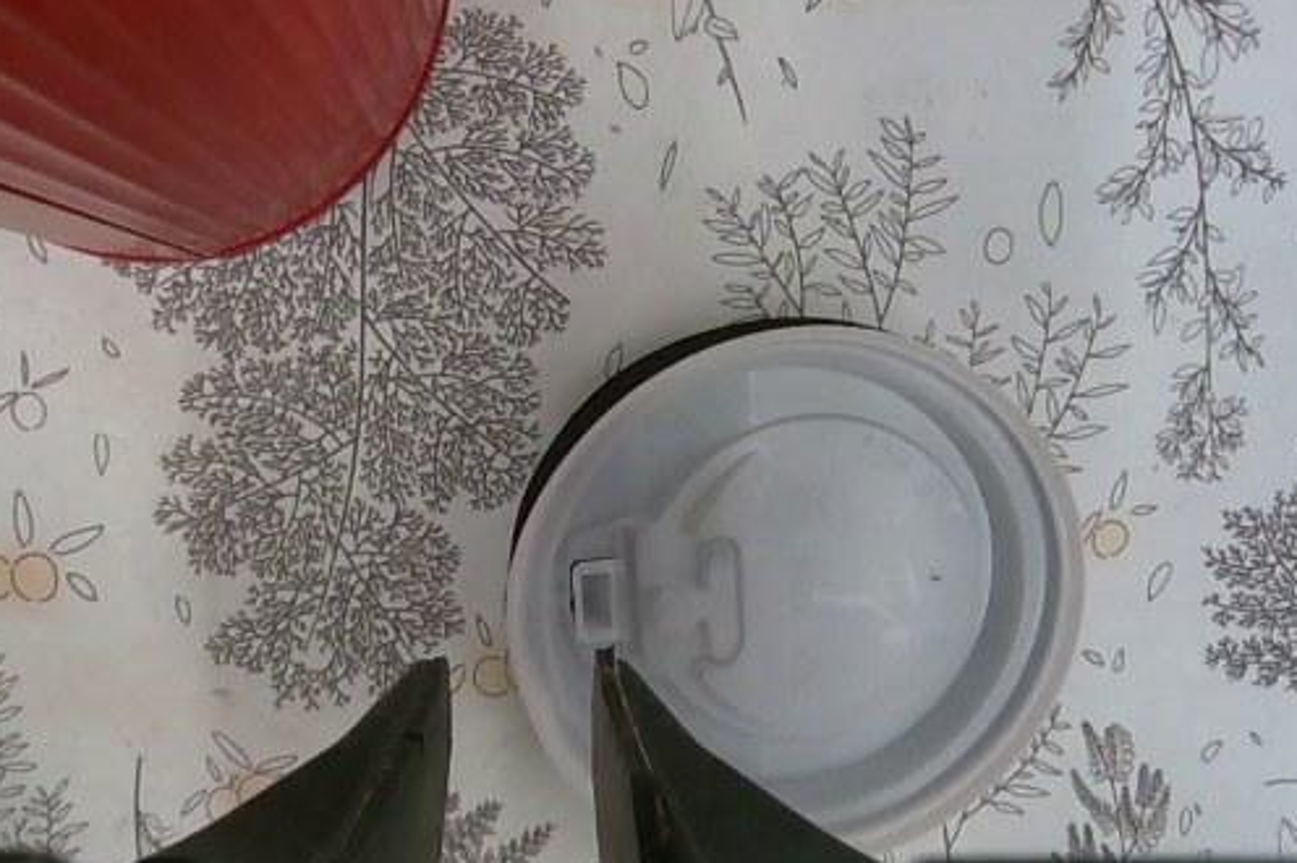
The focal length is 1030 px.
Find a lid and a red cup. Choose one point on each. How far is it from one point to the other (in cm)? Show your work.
Lid: pixel (809, 524), depth ≈ 17.4 cm
Red cup: pixel (113, 82), depth ≈ 8.6 cm
Difference across the image ≈ 9.0 cm
Depth difference = 17.4 − 8.6 = 8.8 cm
Straight-line distance = √(difference across the image² + depth difference²) = √(9.0² + 8.8²) = 12.6 cm
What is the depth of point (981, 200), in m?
0.189
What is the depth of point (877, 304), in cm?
19.2
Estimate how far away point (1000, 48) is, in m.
0.184
